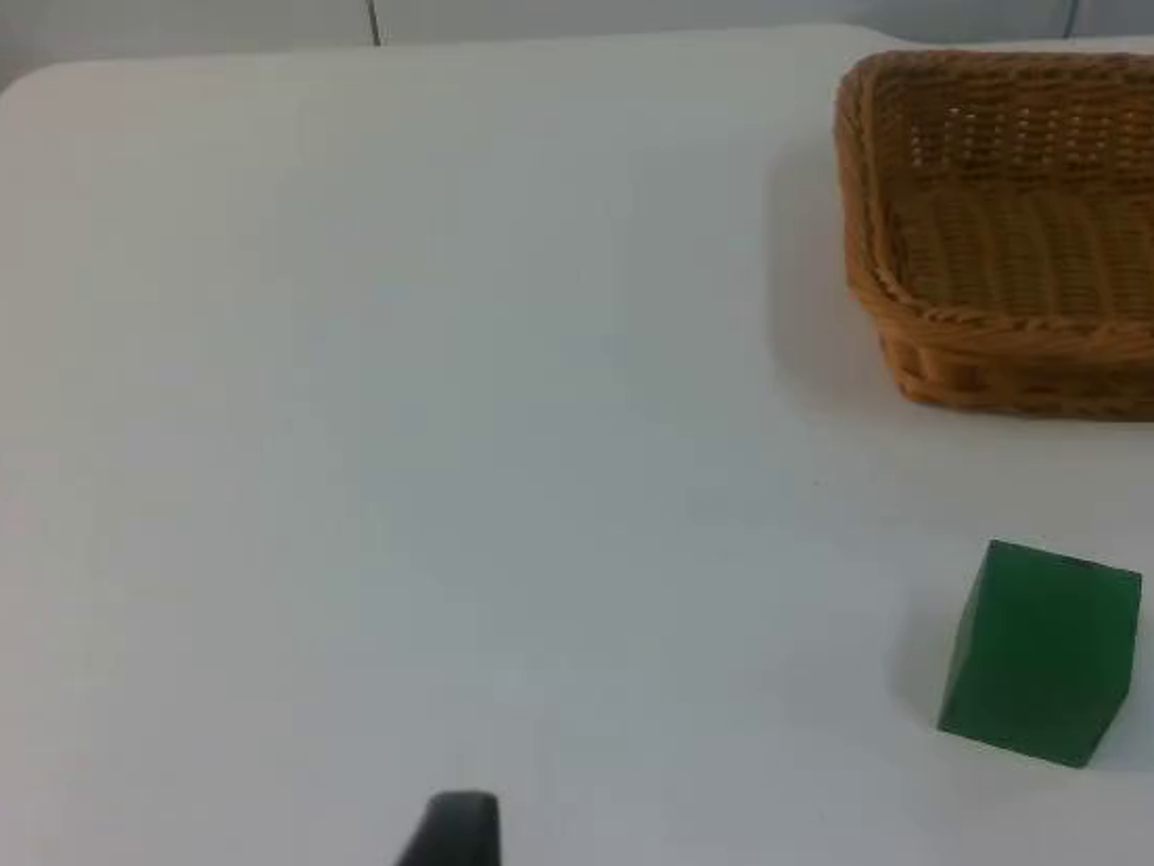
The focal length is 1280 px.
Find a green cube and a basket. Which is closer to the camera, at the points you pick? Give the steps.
Green cube: pixel (1044, 649), depth ≈ 40.7 cm
Basket: pixel (1021, 183), depth ≈ 61.4 cm
Compare the depths: 40.7 < 61.4
Answer: green cube
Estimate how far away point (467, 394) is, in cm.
56.1
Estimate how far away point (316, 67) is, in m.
0.73
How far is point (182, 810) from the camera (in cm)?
43.7
